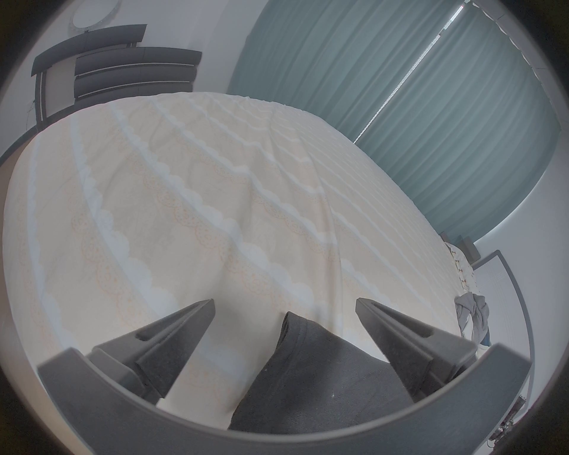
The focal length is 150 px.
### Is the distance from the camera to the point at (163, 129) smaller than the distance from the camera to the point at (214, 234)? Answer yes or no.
No

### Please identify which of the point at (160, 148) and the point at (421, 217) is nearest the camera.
The point at (160, 148)

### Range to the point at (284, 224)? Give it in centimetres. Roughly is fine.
Around 17 centimetres

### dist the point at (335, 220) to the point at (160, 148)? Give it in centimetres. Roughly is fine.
Around 26 centimetres

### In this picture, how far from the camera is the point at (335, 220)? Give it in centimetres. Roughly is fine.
Around 22 centimetres

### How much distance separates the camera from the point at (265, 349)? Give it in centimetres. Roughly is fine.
Around 9 centimetres

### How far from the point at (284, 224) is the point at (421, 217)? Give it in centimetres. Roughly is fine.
Around 105 centimetres

